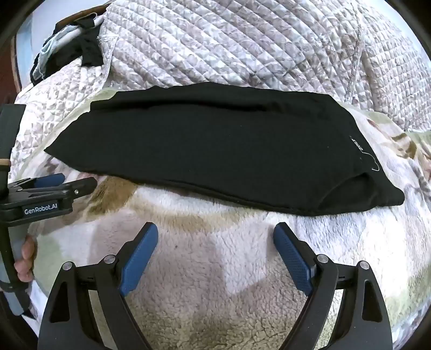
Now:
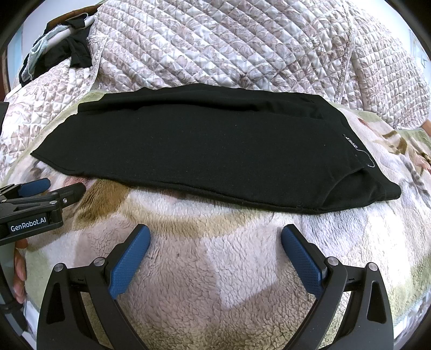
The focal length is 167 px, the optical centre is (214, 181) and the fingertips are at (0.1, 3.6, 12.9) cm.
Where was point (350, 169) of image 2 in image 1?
[352, 172]
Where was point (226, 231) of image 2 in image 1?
[221, 228]
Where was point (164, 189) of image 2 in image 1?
[169, 187]
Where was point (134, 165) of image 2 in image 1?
[142, 164]
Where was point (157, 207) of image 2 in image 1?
[161, 202]
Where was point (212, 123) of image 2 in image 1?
[219, 123]
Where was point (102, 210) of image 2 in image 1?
[112, 204]
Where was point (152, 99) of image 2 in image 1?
[162, 99]
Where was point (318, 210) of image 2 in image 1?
[313, 212]
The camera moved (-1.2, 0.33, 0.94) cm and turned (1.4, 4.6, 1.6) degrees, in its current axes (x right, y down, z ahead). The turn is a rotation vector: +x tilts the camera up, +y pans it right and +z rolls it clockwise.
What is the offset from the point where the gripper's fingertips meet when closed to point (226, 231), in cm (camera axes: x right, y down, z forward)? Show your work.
Match in image 1: (221, 228)
Lens distortion: small
With the camera's turn undone = (221, 228) rotated by (-1.4, -4.6, -1.6) degrees = (209, 232)
Disparity in x = 209 − 226 = -17 px
Pixels from centre = 209 − 214 = -5 px
Depth = (focal length × move right − pixels from centre × move ahead) / disparity = (167 × (-1.2) − (-5) × 0.94) / (-17) = (-200.4 − (-4.7)) / (-17) = -195.7 / (-17) = 11.5 cm
Right of the camera ≈ 0.9 cm
Down from the camera ≈ 3.6 cm
From the fingertips = (right, down, depth) − fingertips = (0.9, 3.6, 11.5) − (0.1, 3.6, 12.9) = (0.8, 0.0, -1.4) cm
If I closed now, would that point be between the fingertips? yes
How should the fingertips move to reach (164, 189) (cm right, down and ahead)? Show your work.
Match in image 1: (169, 187)
Lens distortion: small
With the camera's turn undone = (169, 187) rotated by (-1.4, -4.6, -1.6) degrees = (154, 193)
Disparity in x = 154 − 164 = -10 px
Pixels from centre = 154 − 214 = -60 px
Depth = (focal length × move right − pixels from centre × move ahead) / disparity = (167 × (-1.2) − (-60) × 0.94) / (-10) = (-200.4 − (-56.4)) / (-10) = -144 / (-10) = 14.4 cm
Right of the camera = (x − centre x) × depth / focal length = (164 − 214) × 14.4 / 167 = -4.3 cm
Down from the camera = (y − centre y) × depth / focal length = (189 − 181) × 14.4 / 167 = 0.7 cm
From the fingertips = (right, down, depth) − fingertips = (-4.3, 0.7, 14.4) − (0.1, 3.6, 12.9) = (-4.4, -2.9, 1.5) cm
If I closed now, would that point be between the fingertips? no
